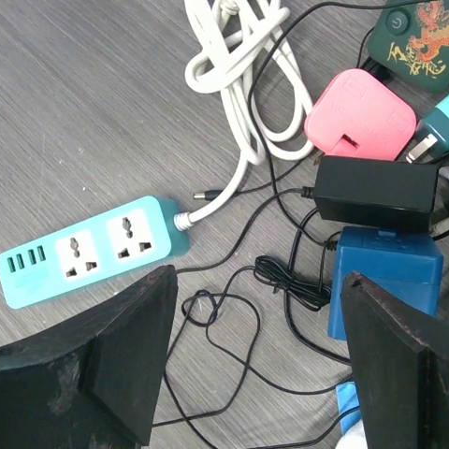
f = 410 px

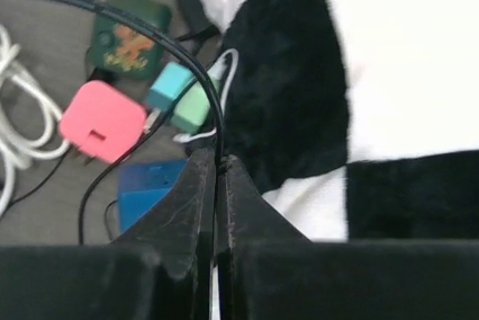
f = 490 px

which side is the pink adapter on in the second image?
Left
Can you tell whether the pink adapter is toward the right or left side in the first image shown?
Right
